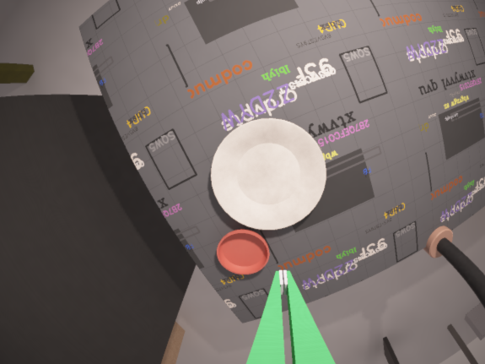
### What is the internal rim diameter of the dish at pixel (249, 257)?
9.9cm

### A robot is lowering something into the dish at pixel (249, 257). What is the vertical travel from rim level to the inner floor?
1.7cm

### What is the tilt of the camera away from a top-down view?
17°

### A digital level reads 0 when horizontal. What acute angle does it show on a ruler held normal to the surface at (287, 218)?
63°

